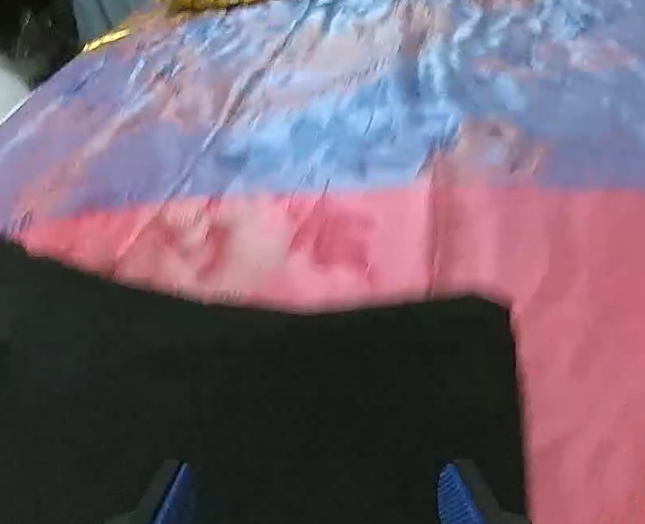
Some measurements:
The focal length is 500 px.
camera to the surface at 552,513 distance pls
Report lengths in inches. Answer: 5.8 inches
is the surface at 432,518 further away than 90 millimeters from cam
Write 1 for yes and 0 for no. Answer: 1
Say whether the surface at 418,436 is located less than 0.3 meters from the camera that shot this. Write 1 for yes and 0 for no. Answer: 1
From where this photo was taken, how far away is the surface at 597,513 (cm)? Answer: 14.3 centimeters
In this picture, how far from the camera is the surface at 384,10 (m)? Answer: 0.705 meters
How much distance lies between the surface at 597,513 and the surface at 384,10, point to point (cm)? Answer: 74.5 centimeters
